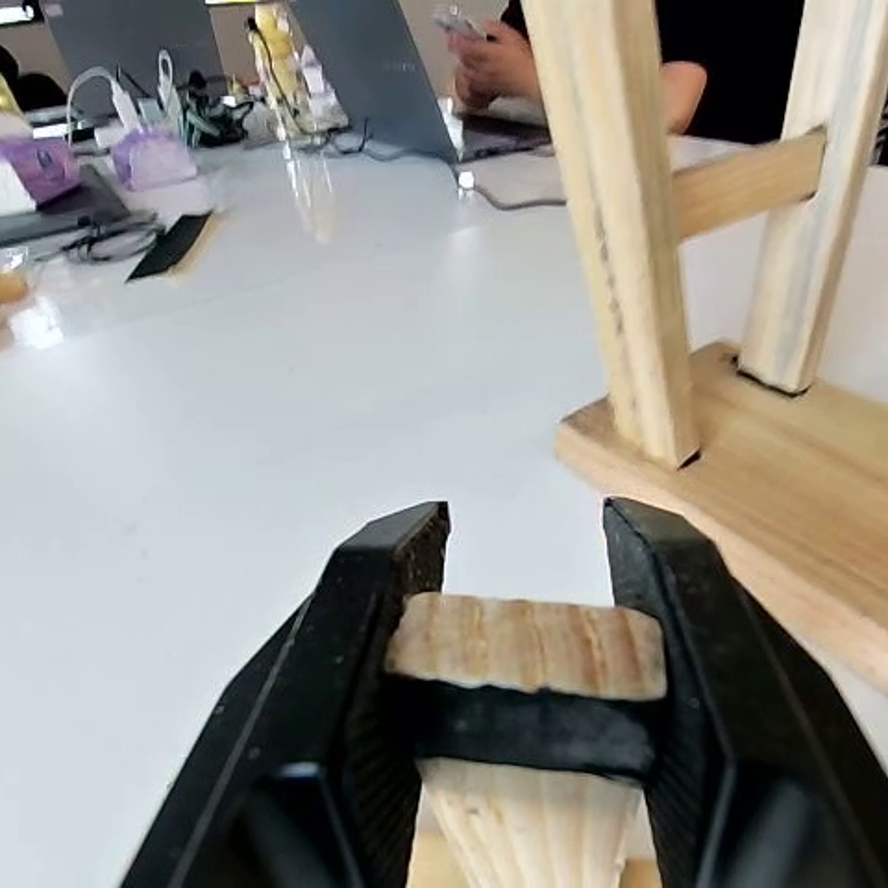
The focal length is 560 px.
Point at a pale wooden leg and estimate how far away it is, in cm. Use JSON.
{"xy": [596, 56], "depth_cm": 15.7}
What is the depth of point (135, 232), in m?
0.623
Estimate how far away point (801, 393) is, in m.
0.293
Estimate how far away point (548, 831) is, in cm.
7.4
